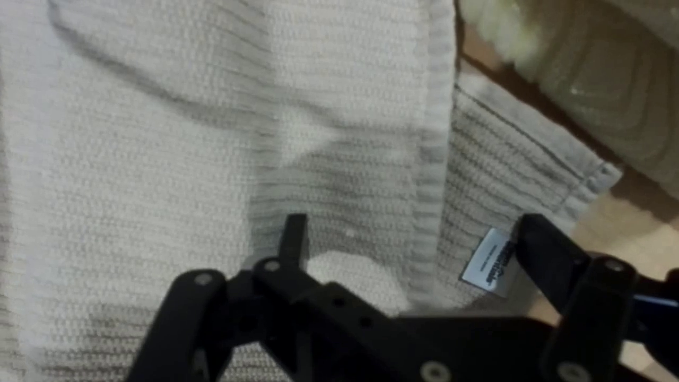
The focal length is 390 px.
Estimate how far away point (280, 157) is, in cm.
15.5
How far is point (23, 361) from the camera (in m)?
0.14
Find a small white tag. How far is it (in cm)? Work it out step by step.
Position in the image: (491, 271)
Edges: (483, 288), (508, 237)
Span in pixels = sqrt((508 - 483)**2 + (288 - 237)**2) = 57 px
Real span ~ 2.4 cm
Distance from the camera = focal length * real span / span in pixels = 390 * 2.4 / 57 = 16.4 cm
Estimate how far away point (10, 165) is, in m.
0.13
